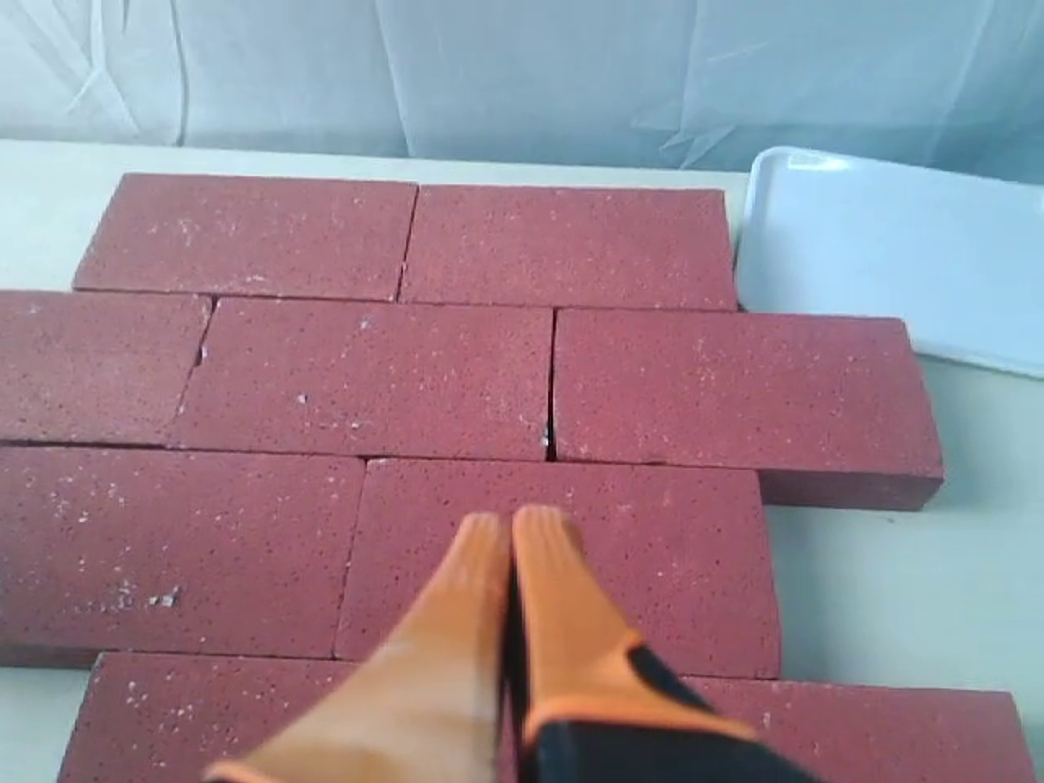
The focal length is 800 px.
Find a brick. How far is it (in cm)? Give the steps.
Position in the image: (486, 245)
Endpoints: (409, 243), (729, 250)
Apparent size = √((729 - 409)² + (250 - 243)²) = 320 px
Real size ≈ 23.6 cm
Distance = focal length · real size / apparent size = 800 · 23.6 / 320 = 59.0 cm
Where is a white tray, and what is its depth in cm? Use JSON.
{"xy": [845, 235], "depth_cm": 66.0}
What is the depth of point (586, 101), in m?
0.689
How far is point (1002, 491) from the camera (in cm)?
53.1
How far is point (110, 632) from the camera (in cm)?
44.2
